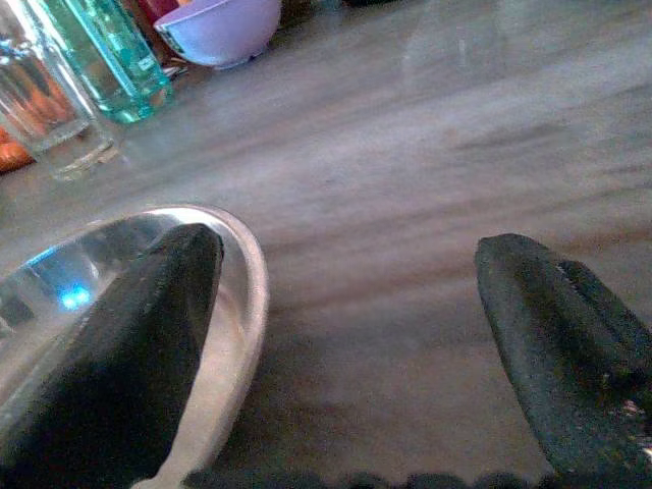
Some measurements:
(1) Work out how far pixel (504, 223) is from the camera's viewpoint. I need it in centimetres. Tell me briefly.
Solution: Close to 13.4 centimetres.
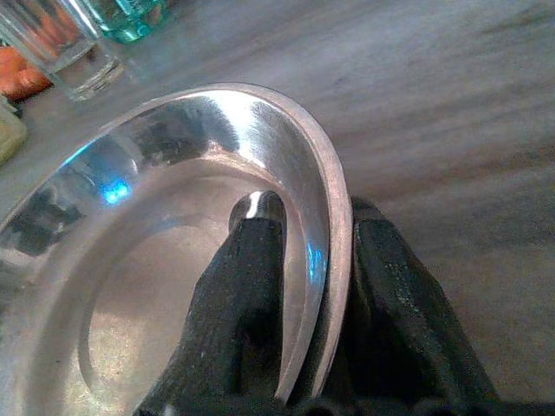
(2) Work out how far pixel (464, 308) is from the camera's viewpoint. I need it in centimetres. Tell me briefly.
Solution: Close to 7.2 centimetres.
